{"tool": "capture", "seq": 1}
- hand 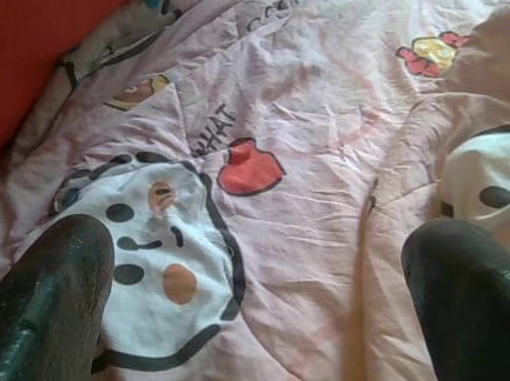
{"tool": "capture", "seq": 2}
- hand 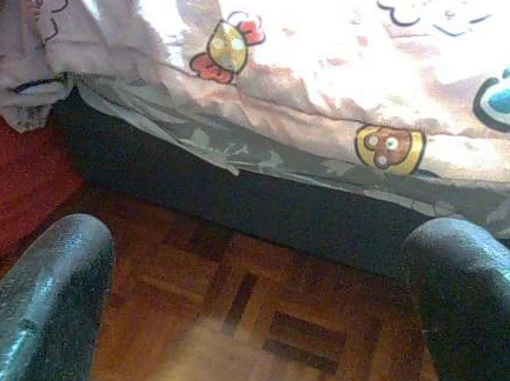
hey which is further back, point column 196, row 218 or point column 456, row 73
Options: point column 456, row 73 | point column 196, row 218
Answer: point column 196, row 218
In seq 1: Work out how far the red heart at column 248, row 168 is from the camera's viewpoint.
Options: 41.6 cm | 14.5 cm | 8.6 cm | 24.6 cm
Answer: 41.6 cm
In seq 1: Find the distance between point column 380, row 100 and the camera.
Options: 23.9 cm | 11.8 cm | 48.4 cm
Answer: 48.4 cm
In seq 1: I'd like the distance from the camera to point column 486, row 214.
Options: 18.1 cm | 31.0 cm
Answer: 31.0 cm
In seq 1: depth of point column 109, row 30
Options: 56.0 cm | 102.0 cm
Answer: 56.0 cm
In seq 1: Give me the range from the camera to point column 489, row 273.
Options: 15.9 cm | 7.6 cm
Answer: 7.6 cm
